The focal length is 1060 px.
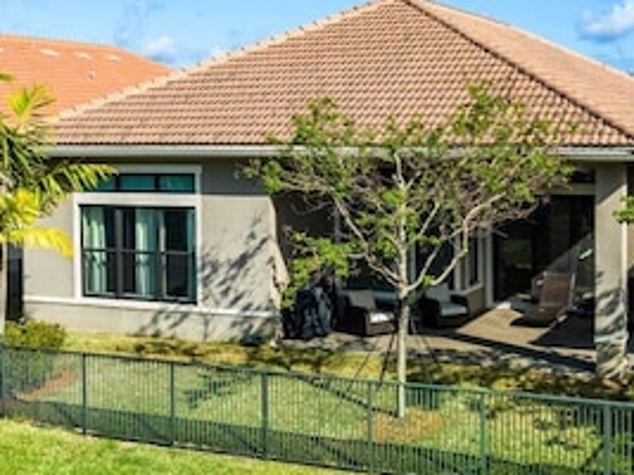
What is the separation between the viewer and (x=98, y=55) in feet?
117

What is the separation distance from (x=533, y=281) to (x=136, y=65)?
67.1 ft

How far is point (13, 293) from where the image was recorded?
22.5m

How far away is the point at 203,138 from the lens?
18.4 m

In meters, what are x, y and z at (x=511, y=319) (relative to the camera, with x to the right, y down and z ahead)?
(3.71, 1.55, 20.18)

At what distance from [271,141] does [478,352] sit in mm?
4865

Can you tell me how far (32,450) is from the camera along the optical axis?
12.7 m

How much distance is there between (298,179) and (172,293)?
5.53m

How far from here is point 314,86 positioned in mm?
19568

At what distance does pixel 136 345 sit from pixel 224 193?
308cm

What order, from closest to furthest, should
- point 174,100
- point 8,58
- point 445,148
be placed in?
point 445,148 < point 174,100 < point 8,58

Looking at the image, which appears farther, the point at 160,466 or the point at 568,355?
the point at 568,355

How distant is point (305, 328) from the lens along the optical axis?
740 inches

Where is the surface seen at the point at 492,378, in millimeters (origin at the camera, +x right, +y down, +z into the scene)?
(2610, 2094, 15775)

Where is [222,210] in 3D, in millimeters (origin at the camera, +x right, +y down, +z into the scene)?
(-1665, -483, 18586)

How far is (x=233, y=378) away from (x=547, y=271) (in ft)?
29.9

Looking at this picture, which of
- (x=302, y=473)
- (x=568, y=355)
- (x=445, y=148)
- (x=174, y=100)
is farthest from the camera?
(x=174, y=100)

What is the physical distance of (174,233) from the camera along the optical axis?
63.0ft

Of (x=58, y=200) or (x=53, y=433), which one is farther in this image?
(x=58, y=200)

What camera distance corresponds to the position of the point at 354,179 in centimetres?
1439

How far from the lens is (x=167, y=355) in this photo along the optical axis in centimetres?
1776

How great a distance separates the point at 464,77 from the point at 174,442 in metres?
9.08

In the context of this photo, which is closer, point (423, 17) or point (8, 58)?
point (423, 17)
